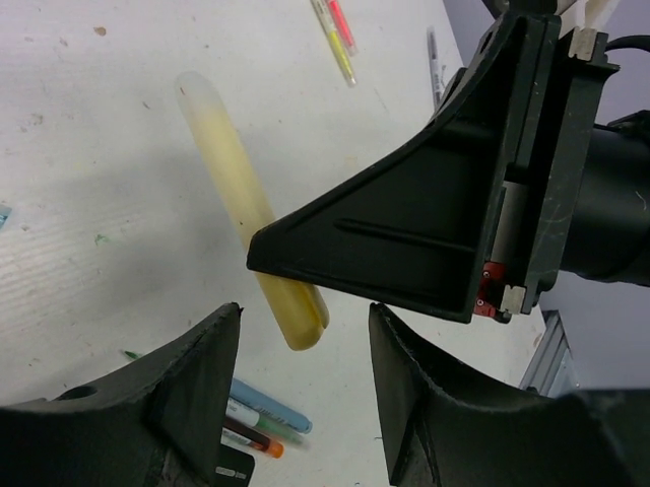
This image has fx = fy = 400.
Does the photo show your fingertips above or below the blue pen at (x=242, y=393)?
The fingertips appear above the blue pen at (x=242, y=393) in the photo.
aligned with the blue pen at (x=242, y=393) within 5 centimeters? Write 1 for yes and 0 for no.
0
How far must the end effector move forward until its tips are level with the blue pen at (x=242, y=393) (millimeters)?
Roughly 17 millimeters ahead of the tips.
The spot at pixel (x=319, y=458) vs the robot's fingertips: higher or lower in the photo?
In the photo, the spot at pixel (x=319, y=458) appears lower than the robot's fingertips.
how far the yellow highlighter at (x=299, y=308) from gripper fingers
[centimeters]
It measures 0.4 centimeters.
